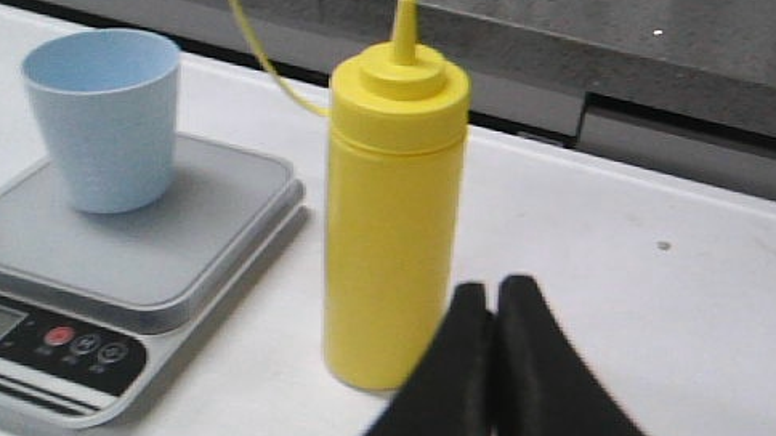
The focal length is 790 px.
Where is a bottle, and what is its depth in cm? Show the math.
Pixel: (400, 98)
Edges: (328, 189), (458, 194)
Span in pixels = √((458 - 328)² + (194 - 189)²) = 130 px
Actual span ≈ 5.8 cm
Distance = focal length · actual span / span in pixels = 790 · 5.8 / 130 = 35.2 cm
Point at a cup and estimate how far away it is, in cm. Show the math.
Pixel: (122, 170)
Edges: (101, 29), (101, 212)
Span in pixels = 212 - 29 = 183 px
Actual span ≈ 10.0 cm
Distance = focal length · actual span / span in pixels = 790 · 10.0 / 183 = 43.2 cm
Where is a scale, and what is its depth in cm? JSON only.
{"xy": [98, 298], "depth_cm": 38.4}
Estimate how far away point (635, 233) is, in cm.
54.4
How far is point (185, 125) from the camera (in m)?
0.589
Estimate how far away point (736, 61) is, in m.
0.579
